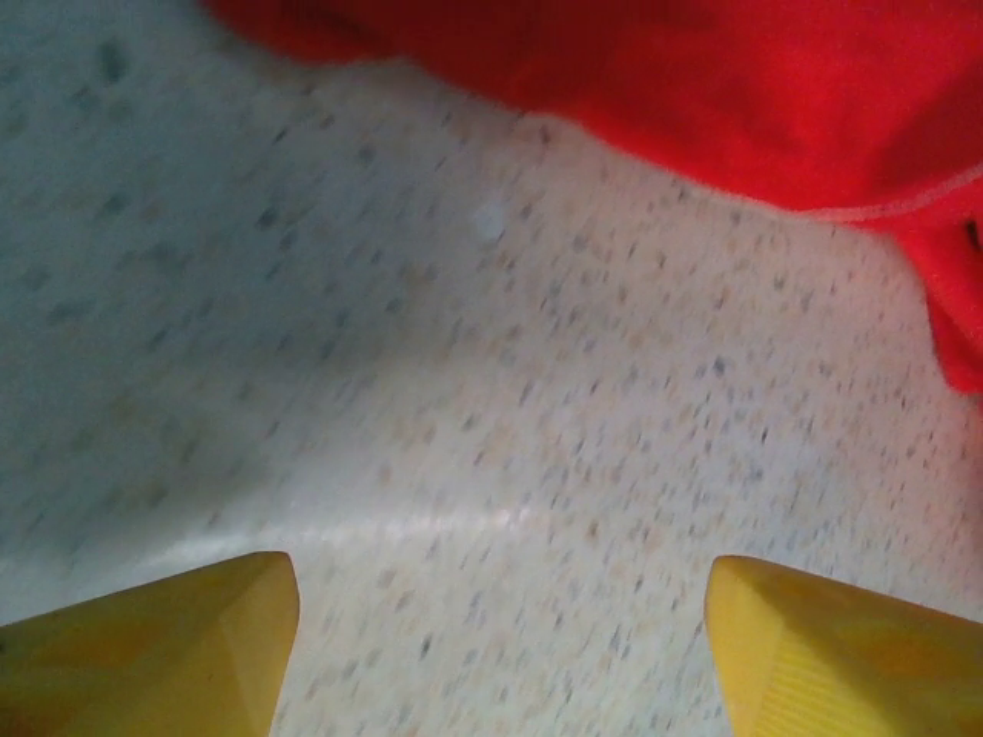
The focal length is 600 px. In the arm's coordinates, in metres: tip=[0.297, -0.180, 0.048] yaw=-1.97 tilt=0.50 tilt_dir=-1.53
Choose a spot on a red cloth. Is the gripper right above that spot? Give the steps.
Red cloth: at (824, 108)
Going straight down, the gripper lands at: (424, 493)
Gap right in the picture ≈ 0.063 m
Gap up in the picture ≈ 0.073 m
Picture right, in the arm's axes = (cos(yaw), sin(yaw)) = (cos(-1.97), sin(-1.97)) = (-0.389, -0.921)
Picture up, in the arm's axes = (-sin(yaw), cos(yaw)) = (0.921, -0.389)
Move = gap right × picture right + gap up × picture up = 0.063 × (-0.389, -0.921) + 0.073 × (0.921, -0.389) = (0.043, -0.086) m
Goal = tip + move = (0.297, -0.180) + (0.043, -0.086) = (0.340, -0.266) m
Distance to move = √(0.043² + (-0.086)²) = 0.096 m
Lined up (within 0.02 m)? 0.096 ≥ 0.02, so no
